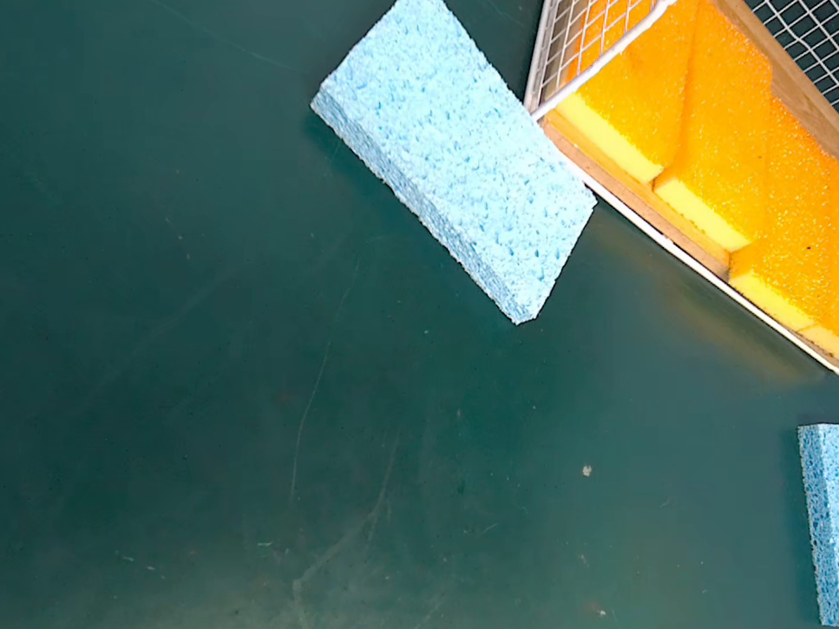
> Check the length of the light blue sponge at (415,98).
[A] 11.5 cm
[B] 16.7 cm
A
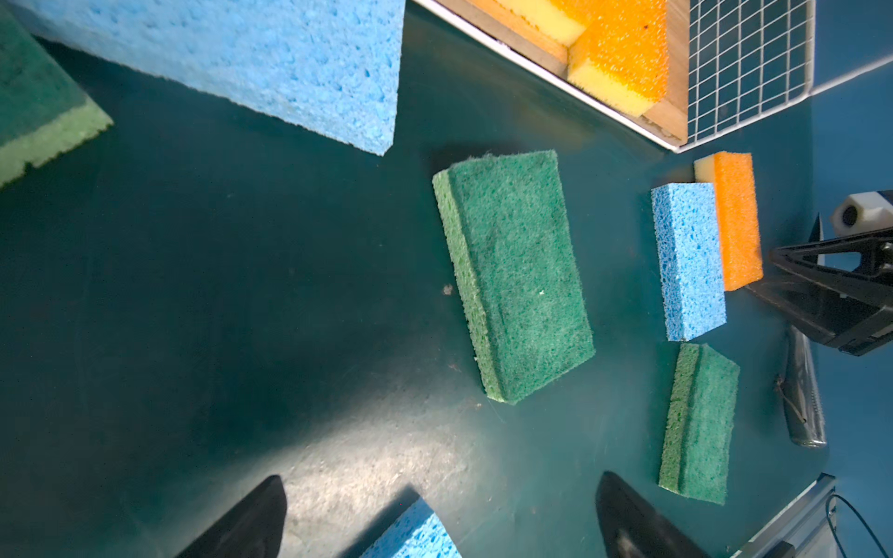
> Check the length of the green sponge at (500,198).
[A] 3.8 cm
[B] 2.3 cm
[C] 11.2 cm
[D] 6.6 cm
C
